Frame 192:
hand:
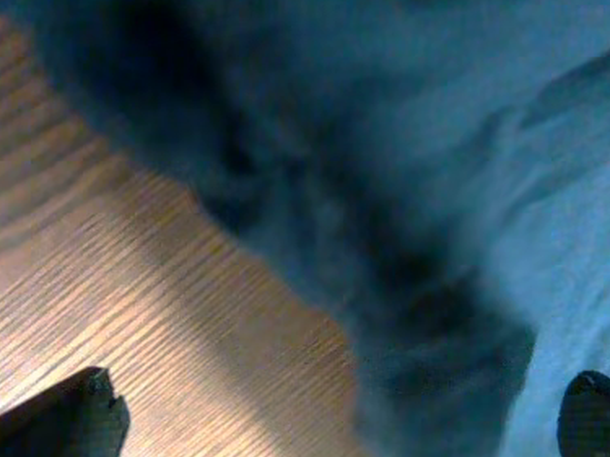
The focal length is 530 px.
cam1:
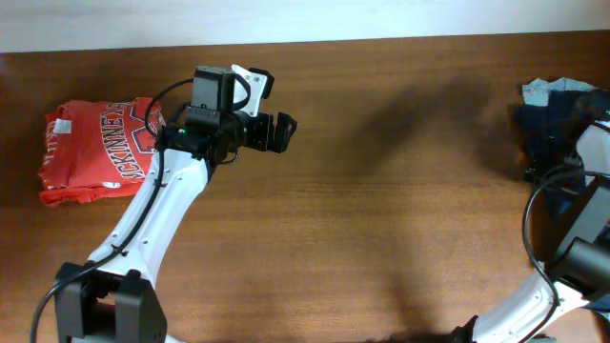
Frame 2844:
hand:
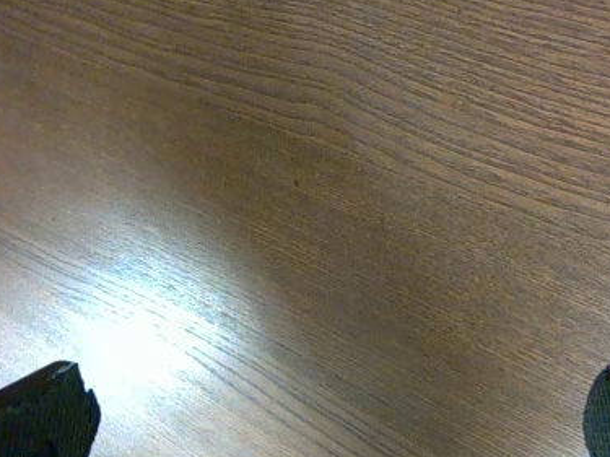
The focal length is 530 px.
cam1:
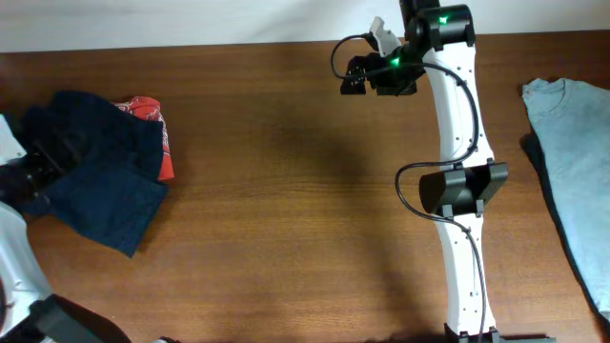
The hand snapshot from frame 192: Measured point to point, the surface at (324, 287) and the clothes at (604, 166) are 0.080 meters apart.
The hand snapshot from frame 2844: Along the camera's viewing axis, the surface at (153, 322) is 0.354 meters out.
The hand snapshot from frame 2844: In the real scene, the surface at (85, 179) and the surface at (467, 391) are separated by 0.274 meters, point to point.
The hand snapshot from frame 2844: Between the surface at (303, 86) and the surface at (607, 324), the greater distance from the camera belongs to the surface at (303, 86).
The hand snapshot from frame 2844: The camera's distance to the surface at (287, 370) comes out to 0.303 meters.
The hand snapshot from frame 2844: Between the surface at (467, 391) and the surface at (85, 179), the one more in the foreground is the surface at (467, 391).
